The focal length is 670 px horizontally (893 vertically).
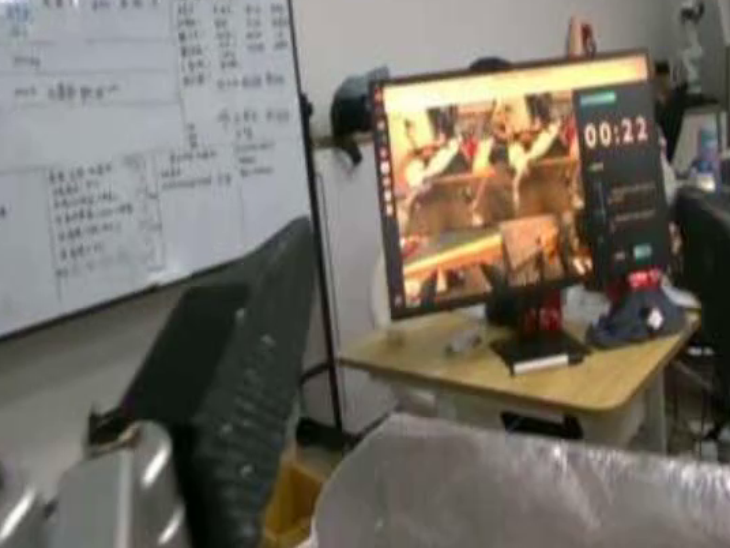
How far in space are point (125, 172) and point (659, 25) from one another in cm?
445.0

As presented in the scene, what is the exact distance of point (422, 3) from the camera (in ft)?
10.81

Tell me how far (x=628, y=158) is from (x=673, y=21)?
4.54 m

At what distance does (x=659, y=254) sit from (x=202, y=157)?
169.7 cm

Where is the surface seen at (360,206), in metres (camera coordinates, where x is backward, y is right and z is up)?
(-2.893, -0.013, 0.222)

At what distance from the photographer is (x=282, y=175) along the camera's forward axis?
2702 mm

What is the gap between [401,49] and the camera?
3.20m

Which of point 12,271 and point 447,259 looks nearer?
point 447,259

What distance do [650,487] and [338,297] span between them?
2559mm

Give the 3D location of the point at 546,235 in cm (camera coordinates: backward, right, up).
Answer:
(-128.1, 36.0, 5.7)

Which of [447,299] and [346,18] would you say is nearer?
[447,299]

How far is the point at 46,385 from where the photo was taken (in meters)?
2.37

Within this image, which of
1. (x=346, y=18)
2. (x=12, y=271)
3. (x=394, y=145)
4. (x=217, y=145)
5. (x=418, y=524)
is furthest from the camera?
(x=346, y=18)

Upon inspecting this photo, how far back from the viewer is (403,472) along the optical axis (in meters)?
0.36

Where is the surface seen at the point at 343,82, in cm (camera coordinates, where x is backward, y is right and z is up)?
(-293.2, -8.8, 63.9)

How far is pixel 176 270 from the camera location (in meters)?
2.44

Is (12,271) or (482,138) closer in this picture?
(482,138)

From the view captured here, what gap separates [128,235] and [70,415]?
0.52 meters

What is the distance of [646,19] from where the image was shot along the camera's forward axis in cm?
493.1

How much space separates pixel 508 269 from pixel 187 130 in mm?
1511

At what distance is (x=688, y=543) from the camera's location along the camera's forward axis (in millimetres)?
289

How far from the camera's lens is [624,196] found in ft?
4.20

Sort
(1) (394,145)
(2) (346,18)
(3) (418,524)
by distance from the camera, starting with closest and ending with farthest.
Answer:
(3) (418,524) < (1) (394,145) < (2) (346,18)
